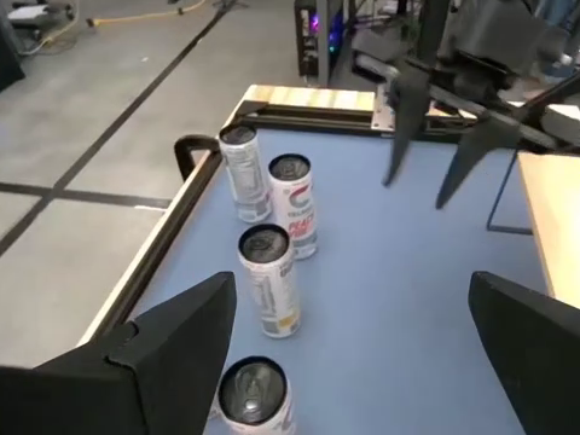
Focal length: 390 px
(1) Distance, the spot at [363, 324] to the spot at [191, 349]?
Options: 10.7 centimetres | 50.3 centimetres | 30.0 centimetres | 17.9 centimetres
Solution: 50.3 centimetres
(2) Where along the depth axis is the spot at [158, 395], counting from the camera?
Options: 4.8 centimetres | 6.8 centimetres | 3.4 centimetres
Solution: 6.8 centimetres
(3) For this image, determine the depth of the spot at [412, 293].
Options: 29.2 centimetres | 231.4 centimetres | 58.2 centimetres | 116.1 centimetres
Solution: 58.2 centimetres
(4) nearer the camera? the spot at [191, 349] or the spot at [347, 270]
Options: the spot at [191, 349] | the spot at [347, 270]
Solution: the spot at [191, 349]
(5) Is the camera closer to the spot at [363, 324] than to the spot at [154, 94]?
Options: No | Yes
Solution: Yes
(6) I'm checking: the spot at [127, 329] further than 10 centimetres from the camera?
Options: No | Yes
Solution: No
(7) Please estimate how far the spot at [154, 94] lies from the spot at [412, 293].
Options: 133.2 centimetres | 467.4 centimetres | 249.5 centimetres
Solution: 249.5 centimetres
